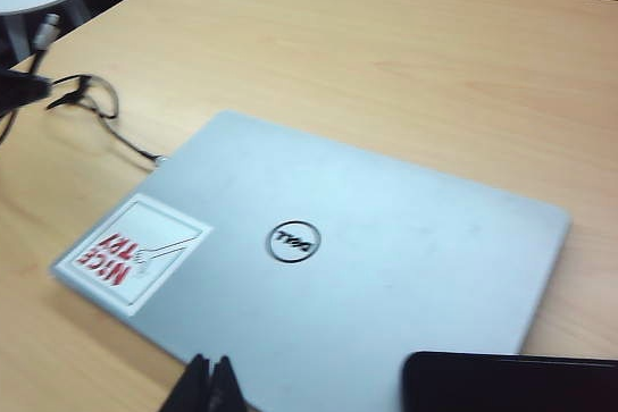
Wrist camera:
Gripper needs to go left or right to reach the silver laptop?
Right
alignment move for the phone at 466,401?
4.5 inches right and 6.3 inches down
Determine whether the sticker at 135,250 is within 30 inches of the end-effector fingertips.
Yes
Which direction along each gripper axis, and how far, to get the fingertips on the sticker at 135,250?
3.8 inches left, 7.0 inches down and 9.9 inches forward
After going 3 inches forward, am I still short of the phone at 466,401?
Yes
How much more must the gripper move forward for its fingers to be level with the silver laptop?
8.9 inches
